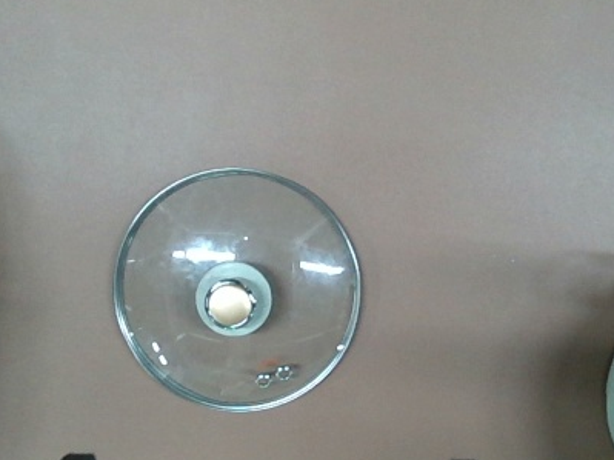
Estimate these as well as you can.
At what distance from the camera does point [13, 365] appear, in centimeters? 59.4 centimeters.
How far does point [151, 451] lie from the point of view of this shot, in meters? 0.598 meters.
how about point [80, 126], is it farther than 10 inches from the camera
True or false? True.
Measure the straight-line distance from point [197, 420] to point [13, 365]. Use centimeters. 19.5 centimeters.
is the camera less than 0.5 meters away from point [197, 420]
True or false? False.
